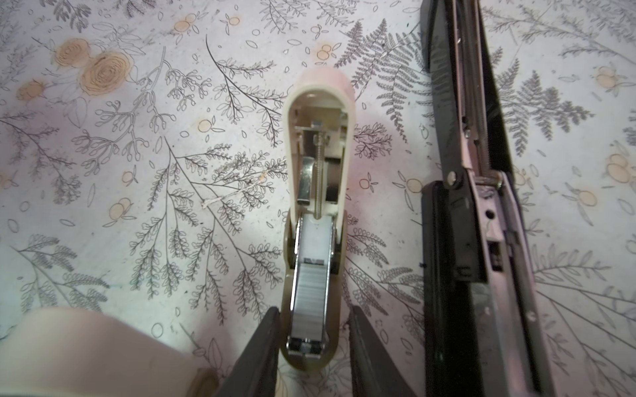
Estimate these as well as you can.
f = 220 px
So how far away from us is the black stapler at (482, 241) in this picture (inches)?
3.3 inches
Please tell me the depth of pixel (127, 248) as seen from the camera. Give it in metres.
0.124 metres
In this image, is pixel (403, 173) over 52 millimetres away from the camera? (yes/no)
Yes
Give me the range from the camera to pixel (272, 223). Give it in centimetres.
12.4 centimetres
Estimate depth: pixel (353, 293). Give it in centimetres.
11.0 centimetres
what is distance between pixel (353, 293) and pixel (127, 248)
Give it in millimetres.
126 millimetres
